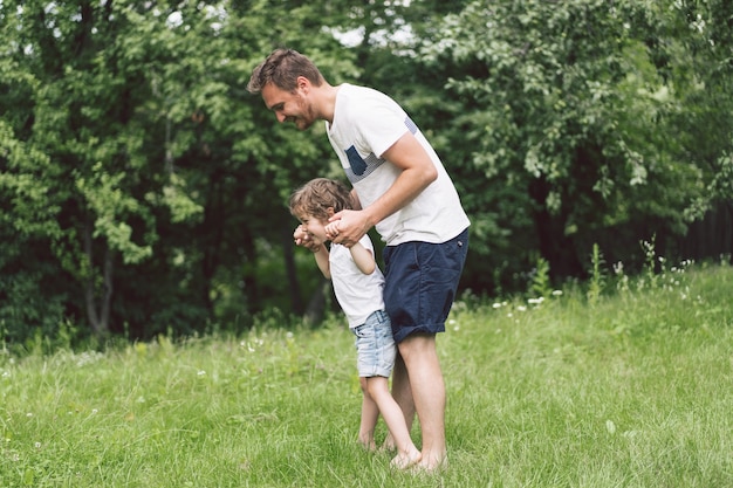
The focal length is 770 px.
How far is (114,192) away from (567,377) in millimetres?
6407

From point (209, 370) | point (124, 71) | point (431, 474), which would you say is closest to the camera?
point (431, 474)

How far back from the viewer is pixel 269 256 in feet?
58.7

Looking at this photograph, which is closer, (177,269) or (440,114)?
(440,114)

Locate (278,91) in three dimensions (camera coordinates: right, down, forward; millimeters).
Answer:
(-352, -606, 3061)

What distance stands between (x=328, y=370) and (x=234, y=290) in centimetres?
1226

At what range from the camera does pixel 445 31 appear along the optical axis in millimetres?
6363

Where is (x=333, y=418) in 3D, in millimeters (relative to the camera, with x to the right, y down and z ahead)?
(-171, 896, 3951)

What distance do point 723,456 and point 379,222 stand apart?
1570 mm

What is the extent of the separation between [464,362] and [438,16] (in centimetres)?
603

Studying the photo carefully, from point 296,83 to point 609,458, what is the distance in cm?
190

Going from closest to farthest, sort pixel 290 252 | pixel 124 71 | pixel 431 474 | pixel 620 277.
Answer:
pixel 431 474 → pixel 620 277 → pixel 124 71 → pixel 290 252

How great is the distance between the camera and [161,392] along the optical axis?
4586mm

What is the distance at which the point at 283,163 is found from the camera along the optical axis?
10.5 m

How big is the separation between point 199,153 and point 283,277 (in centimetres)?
735

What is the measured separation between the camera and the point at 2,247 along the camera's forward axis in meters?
9.66

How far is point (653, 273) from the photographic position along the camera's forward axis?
6.24m

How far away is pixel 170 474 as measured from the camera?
318cm

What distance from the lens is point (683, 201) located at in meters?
9.20

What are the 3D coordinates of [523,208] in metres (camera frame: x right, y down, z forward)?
(2.17, -0.48, 10.58)

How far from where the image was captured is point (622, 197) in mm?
9875

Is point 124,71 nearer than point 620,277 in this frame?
No
